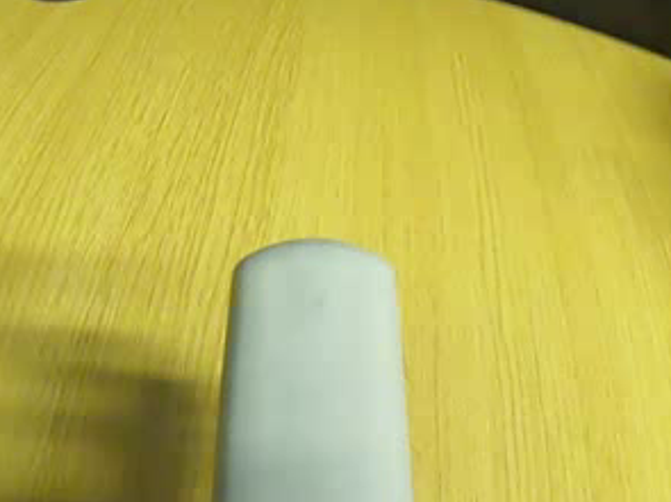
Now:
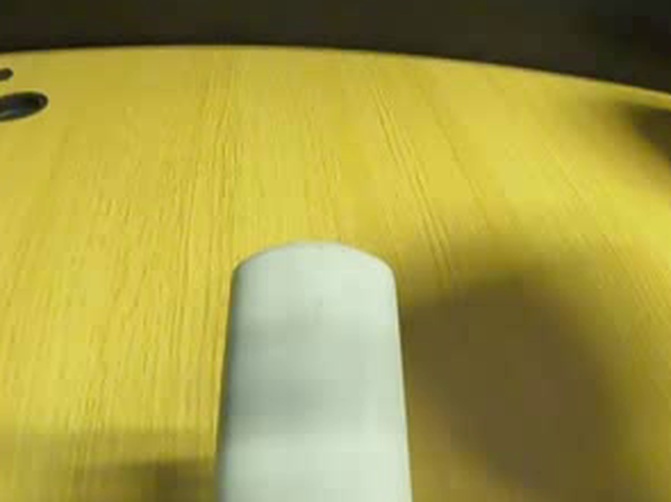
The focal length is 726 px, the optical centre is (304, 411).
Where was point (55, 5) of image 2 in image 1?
out of view
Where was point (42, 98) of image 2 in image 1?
out of view
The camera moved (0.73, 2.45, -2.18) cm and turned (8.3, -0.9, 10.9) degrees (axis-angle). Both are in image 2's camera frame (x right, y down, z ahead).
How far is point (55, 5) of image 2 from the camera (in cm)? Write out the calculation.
In image 1: out of view, so can't triangulate
Estimated depth ≈ 51.7 cm
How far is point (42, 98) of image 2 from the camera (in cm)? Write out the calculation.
In image 1: out of view, so can't triangulate
Estimated depth ≈ 50.3 cm
